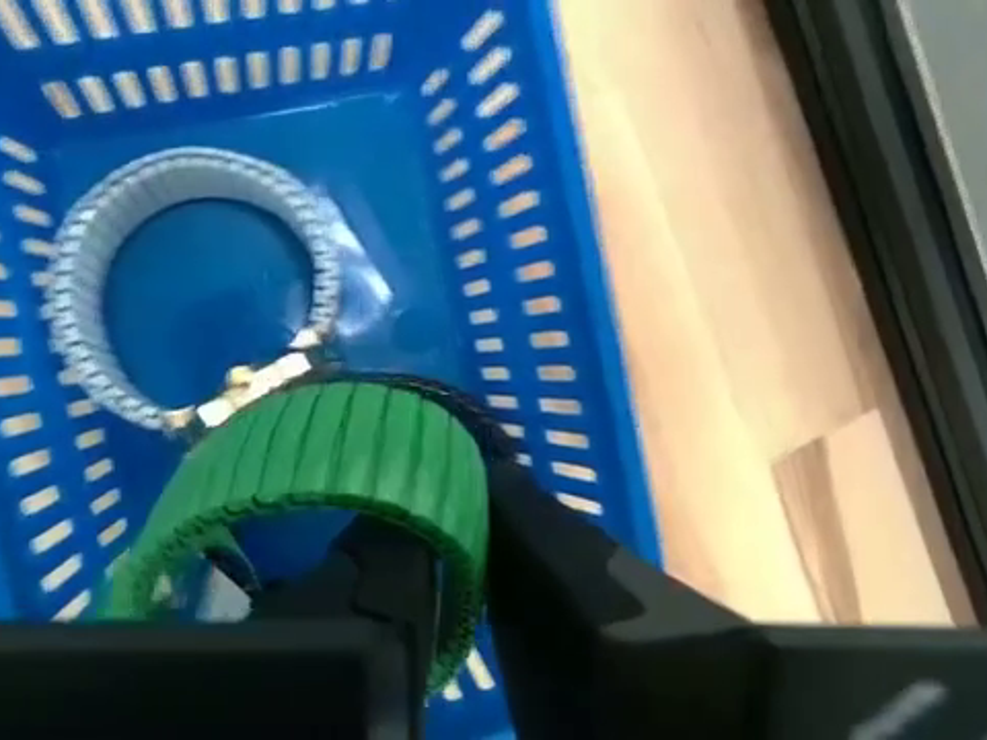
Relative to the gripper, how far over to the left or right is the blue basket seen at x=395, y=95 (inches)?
left: 0.4 in
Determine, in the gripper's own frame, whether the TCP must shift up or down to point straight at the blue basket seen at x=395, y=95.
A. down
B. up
B
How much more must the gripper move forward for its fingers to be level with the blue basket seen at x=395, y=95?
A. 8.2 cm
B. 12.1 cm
A
